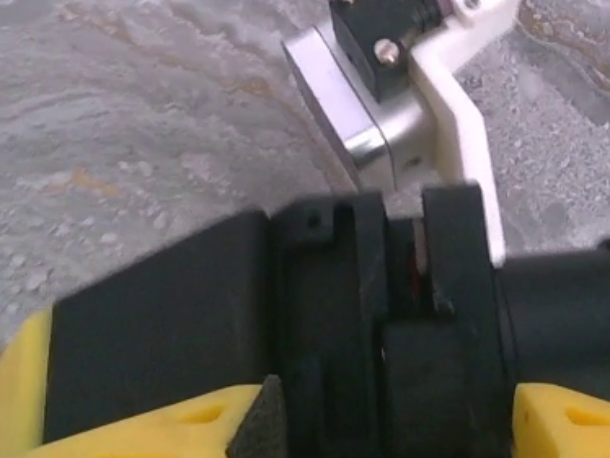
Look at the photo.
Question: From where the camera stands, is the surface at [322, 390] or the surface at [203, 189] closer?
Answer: The surface at [322, 390], it seems.

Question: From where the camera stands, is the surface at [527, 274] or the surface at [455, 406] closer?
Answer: The surface at [455, 406], it seems.

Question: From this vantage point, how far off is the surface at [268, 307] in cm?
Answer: It's about 10.8 cm away.

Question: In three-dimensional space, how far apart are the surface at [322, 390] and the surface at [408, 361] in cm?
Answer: My estimate is 1.5 cm.

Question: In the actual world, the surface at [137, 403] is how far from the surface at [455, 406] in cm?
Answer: Just about 4.8 cm.

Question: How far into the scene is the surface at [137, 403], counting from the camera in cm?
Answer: About 10.3 cm from the camera.

